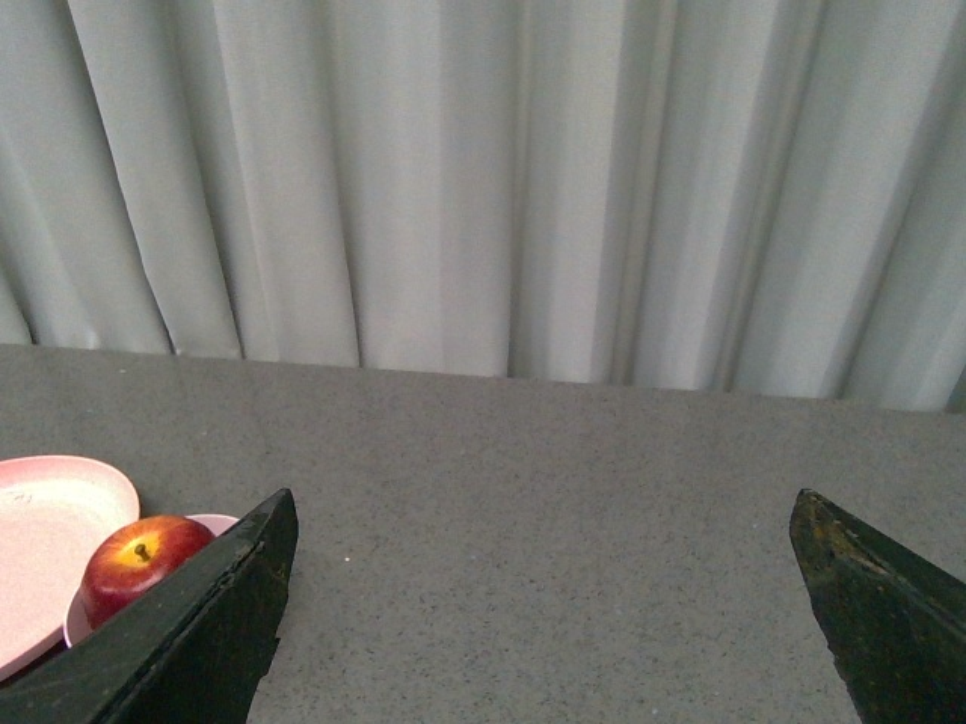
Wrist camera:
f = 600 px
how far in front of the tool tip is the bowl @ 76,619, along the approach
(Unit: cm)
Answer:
around 16.2 cm
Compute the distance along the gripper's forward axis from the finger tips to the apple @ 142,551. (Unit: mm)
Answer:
around 175 mm
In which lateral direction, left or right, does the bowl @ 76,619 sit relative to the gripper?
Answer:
left
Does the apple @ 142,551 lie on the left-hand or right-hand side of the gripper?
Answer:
left
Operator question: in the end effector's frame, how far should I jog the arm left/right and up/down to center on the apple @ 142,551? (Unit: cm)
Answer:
left 21.1 cm, then down 20.0 cm
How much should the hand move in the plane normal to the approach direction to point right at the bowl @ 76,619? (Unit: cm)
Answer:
left 25.8 cm, then down 24.5 cm
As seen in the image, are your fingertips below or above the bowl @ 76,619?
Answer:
above
